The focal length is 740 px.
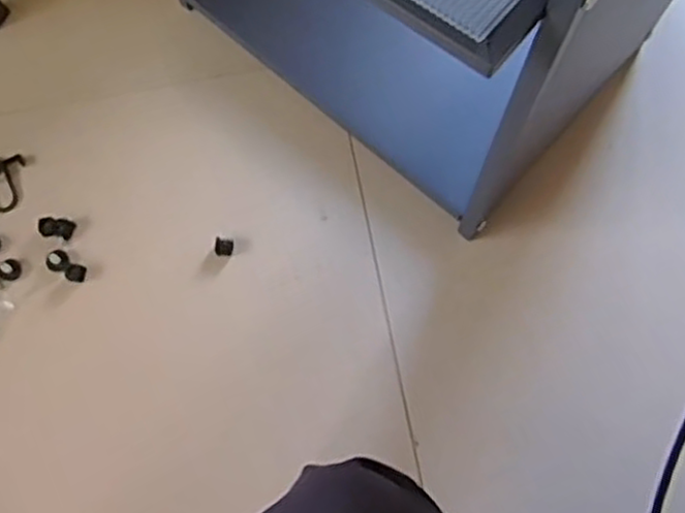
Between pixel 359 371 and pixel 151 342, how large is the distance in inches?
7.44

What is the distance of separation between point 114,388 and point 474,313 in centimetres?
32.6

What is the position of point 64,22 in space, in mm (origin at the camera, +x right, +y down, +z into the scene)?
(-329, -277, 833)

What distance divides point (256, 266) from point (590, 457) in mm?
323

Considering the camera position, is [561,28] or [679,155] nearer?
[561,28]

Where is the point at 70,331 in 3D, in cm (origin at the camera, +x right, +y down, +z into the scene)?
(-24.7, 6.6, 67.6)

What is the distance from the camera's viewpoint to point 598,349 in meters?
0.661

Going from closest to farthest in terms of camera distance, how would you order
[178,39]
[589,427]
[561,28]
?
[561,28] < [589,427] < [178,39]

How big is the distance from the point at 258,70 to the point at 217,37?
2.49 inches

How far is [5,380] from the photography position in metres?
0.661

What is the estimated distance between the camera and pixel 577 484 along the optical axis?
62.6 centimetres

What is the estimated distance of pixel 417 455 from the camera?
63.7cm

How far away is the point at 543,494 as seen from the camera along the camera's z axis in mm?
624

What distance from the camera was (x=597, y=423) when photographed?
643 mm

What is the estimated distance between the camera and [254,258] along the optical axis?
2.252 ft

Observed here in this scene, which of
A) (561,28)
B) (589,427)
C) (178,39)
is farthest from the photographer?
(178,39)

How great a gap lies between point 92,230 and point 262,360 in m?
0.203

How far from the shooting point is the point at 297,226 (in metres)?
0.690

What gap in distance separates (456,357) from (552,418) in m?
0.091

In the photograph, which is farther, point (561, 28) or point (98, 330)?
point (98, 330)

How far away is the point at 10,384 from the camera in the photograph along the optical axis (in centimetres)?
66.1

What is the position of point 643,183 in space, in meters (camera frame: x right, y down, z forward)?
(0.279, -0.071, 0.694)
